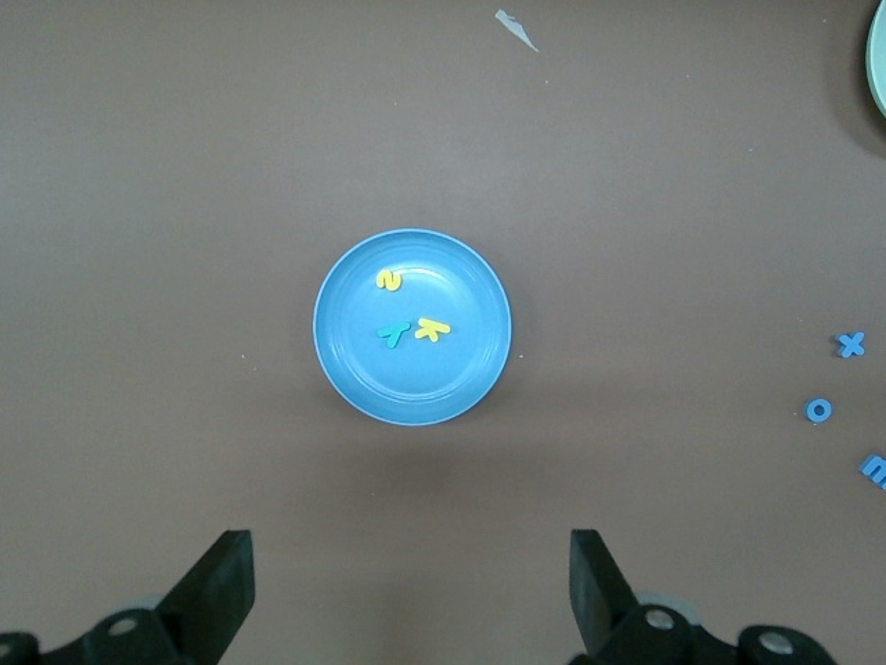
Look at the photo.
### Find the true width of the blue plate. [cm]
Approx. 19.8 centimetres

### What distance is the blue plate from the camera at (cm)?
Approx. 55.9 centimetres

